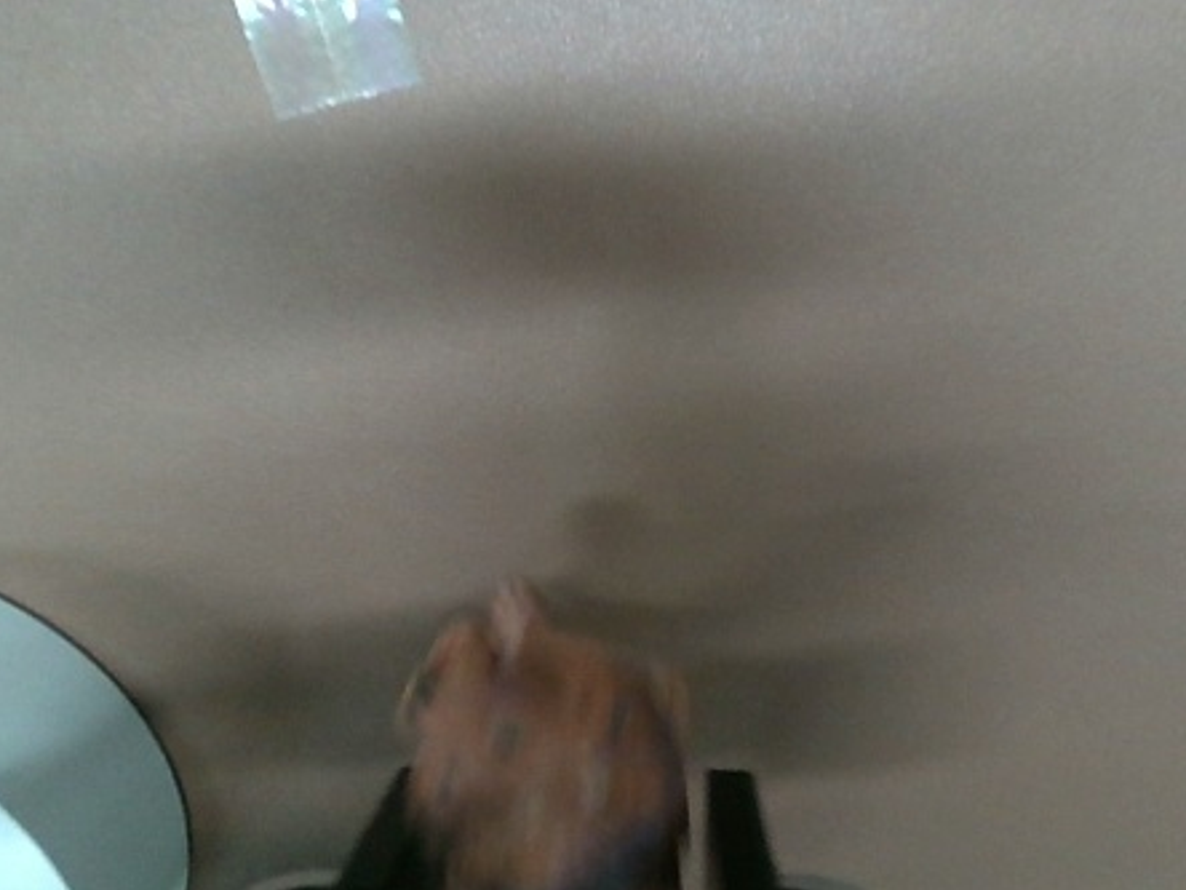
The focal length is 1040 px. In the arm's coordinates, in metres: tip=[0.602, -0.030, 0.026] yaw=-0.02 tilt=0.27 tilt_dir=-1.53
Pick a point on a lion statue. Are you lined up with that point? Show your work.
Lion statue: at (546, 760)
Spot straight below the gripper: (573, 828)
Offset right in the image ≈ -0.002 m
Offset up in the image ≈ 0.034 m
Image right, in the arm's axes = (cos(yaw), sin(yaw)) = (cos(-0.02), sin(-0.02)) = (1.000, -0.020)
Image up, in the arm's axes = (-sin(yaw), cos(yaw)) = (0.020, 1.000)
Move = offset right · image right + offset up · image up = -0.002 · (1.000, -0.020) + 0.034 · (0.020, 1.000) = (-0.001, 0.034) m
Goal = tip + move = (0.602, -0.030) + (-0.001, 0.034) = (0.601, 0.004) m
Distance to move = √((-0.001)² + 0.034²) = 0.034 m
Lined up (within 0.02 m)? 0.034 ≥ 0.02, so no
